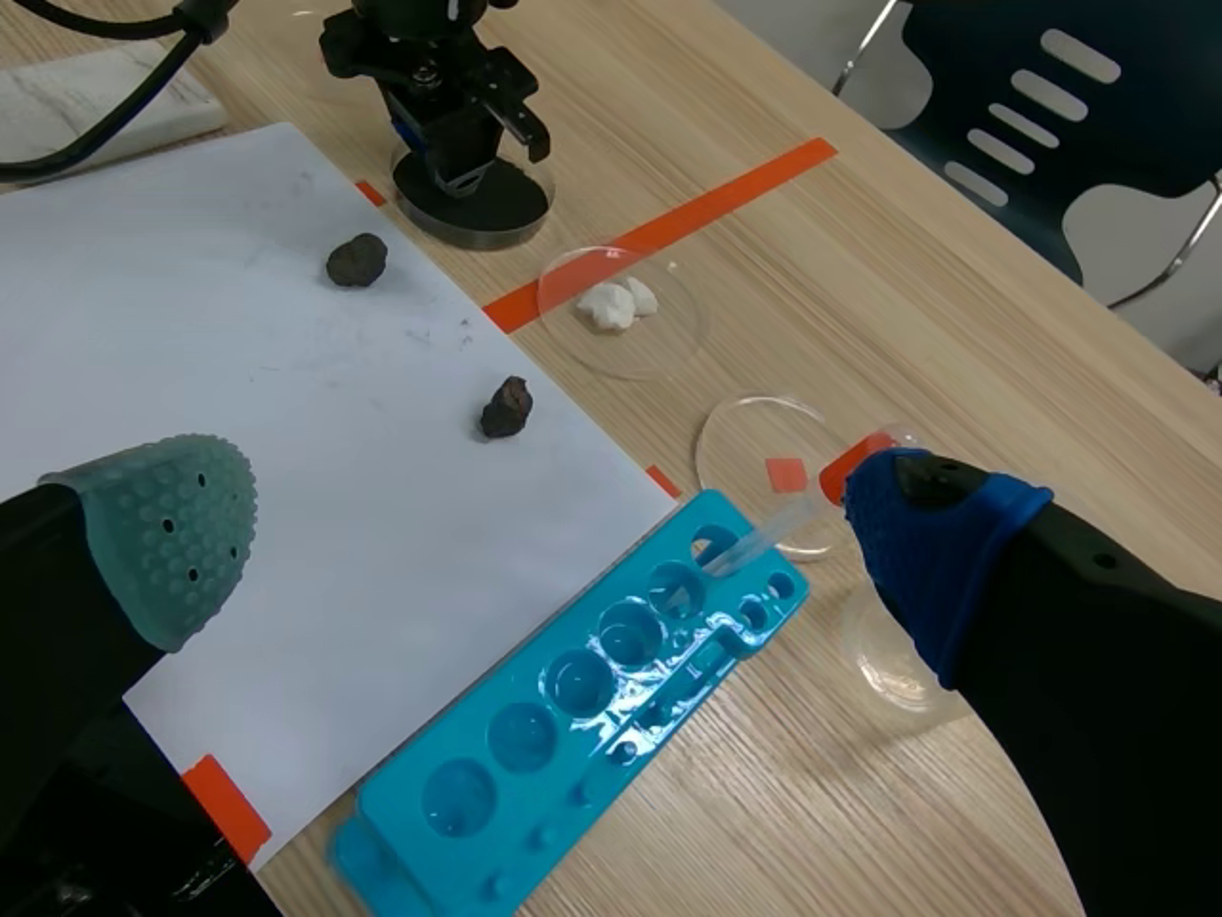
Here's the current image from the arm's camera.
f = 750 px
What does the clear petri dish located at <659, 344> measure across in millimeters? 92 mm
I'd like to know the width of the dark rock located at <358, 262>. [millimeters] 25 mm
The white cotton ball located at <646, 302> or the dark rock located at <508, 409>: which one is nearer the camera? The dark rock
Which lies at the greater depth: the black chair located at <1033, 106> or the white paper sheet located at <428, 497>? The black chair
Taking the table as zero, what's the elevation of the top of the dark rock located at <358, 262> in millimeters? 20 mm
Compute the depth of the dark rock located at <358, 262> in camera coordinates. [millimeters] 343 mm
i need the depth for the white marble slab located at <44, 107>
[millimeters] 343 mm
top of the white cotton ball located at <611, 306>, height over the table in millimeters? 16 mm
